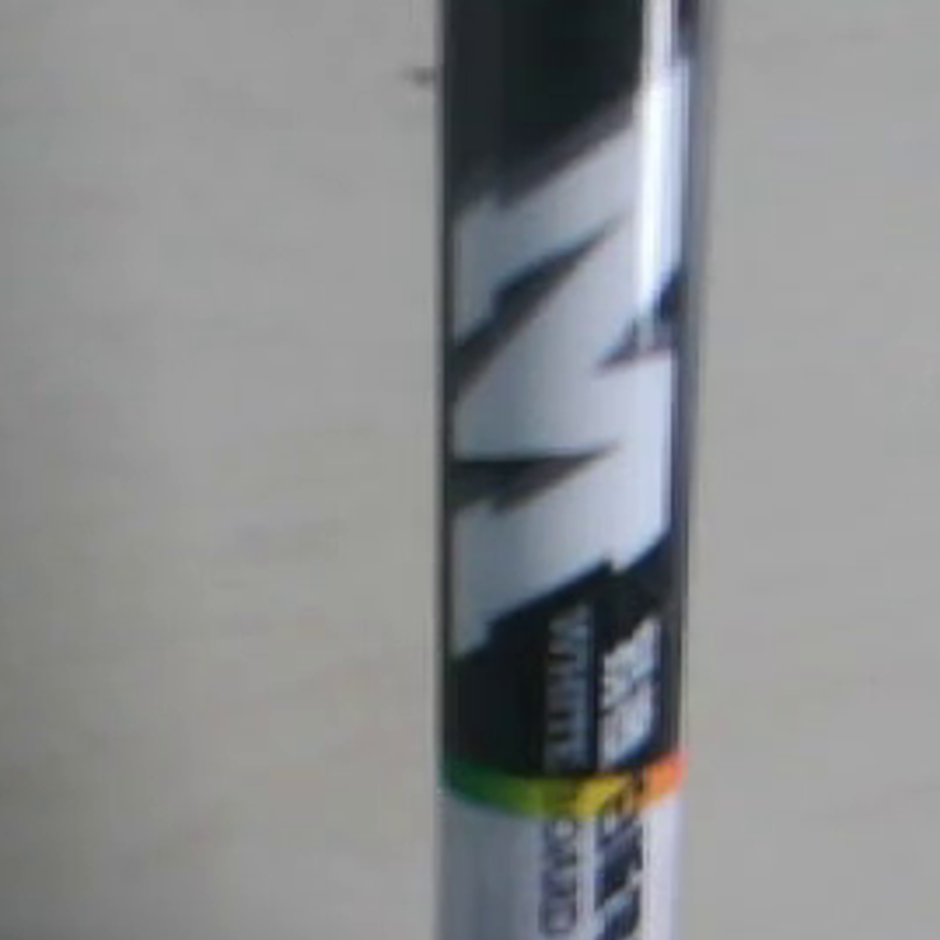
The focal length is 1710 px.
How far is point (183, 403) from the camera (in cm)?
12.5
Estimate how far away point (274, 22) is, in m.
0.12
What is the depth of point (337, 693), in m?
0.13
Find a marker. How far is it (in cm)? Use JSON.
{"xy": [567, 57], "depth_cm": 8.2}
